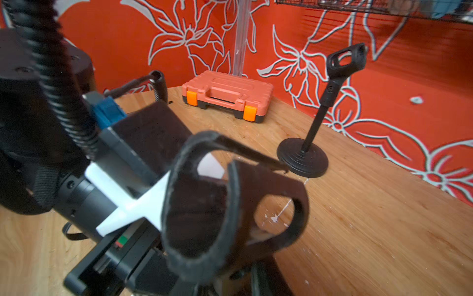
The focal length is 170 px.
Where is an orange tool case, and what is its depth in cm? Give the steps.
Location: (242, 95)
Edge pixels: (183, 84), (269, 104)
Size in the image = sqrt((269 - 183)**2 + (104 - 84)**2) = 88 px
Physical size ~ 26.8 cm
Distance from the camera = focal length * physical size / size in the image = 170 * 26.8 / 88 = 51.8 cm
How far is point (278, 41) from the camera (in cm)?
61.8
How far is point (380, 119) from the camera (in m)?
0.44
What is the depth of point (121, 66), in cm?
55.3
